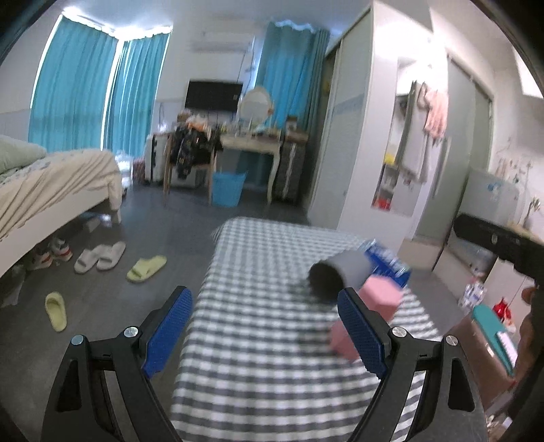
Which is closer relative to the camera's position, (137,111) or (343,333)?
(343,333)

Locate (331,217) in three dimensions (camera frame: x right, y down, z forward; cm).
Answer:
(49.1, -11.1, 147.4)

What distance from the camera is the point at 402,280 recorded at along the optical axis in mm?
310

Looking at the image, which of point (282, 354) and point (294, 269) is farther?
point (294, 269)

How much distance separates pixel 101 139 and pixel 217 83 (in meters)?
2.134

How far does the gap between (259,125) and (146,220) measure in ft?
5.817

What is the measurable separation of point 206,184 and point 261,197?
2.456ft

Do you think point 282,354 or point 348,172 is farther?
point 348,172

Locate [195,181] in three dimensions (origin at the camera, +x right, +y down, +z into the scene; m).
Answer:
(-0.856, -0.635, 2.447)

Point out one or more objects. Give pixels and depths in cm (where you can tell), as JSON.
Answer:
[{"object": "pink cup", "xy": [377, 299], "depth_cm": 18.3}, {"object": "grey cup", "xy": [342, 273], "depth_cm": 27.1}, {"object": "bed", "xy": [51, 190]}]

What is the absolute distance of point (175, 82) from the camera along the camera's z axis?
218.6 cm

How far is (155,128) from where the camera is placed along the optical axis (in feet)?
8.123

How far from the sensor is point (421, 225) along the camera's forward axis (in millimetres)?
1379

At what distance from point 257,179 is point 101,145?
9.035 feet

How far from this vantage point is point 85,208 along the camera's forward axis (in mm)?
974

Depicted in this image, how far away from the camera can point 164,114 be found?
7.844 ft

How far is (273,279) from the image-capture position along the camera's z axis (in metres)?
0.343

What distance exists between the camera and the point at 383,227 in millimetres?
1330
